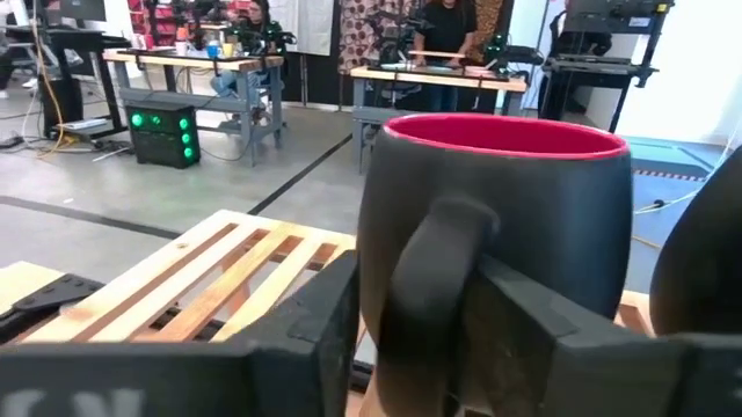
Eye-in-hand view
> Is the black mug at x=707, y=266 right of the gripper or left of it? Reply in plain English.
With respect to the fingers, the black mug at x=707, y=266 is located on the right.
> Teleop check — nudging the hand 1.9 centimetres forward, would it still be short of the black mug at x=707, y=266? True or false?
true
